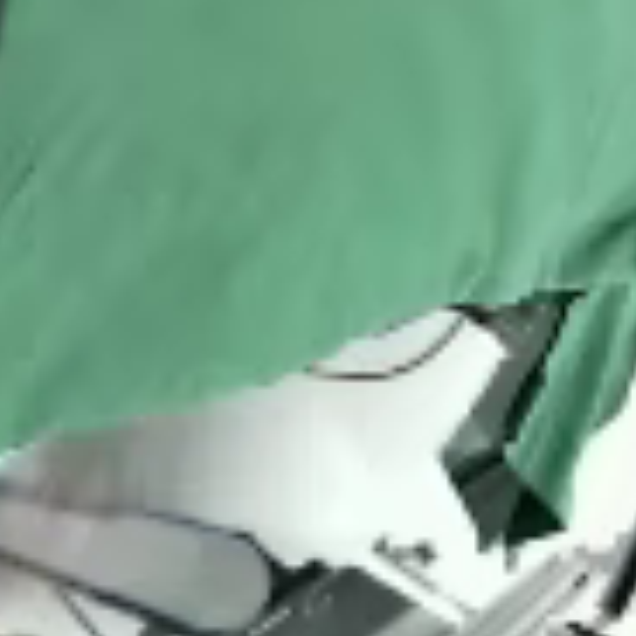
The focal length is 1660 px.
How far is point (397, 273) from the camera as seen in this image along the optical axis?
0.401 metres

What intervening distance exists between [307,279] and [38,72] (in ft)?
0.408

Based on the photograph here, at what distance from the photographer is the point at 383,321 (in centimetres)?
41.7

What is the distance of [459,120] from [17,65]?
0.561ft

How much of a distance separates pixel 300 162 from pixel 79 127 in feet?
0.257

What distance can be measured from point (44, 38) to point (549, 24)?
0.663ft

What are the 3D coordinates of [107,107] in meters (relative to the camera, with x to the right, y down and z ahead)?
(-0.033, -0.033, 0.263)

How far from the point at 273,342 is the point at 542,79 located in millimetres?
118

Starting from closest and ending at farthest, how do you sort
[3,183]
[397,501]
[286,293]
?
1. [3,183]
2. [286,293]
3. [397,501]

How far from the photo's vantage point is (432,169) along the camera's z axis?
0.391 meters

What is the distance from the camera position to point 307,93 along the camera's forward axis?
319 mm

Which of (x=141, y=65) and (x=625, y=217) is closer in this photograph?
(x=141, y=65)

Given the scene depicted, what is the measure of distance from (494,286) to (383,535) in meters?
0.131

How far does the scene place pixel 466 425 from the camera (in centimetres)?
59.1

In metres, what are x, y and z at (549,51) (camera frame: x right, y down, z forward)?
(0.058, -0.066, 0.426)

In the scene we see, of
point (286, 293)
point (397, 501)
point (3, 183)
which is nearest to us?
point (3, 183)

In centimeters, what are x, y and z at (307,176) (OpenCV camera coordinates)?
(-0.2, -2.8, 33.5)

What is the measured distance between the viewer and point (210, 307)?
32.5cm

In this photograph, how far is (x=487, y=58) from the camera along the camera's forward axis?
39.0cm

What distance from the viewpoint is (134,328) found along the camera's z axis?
0.303 m

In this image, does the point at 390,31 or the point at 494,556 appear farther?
the point at 494,556

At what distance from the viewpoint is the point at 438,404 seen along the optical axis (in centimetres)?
55.4

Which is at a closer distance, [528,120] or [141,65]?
[141,65]
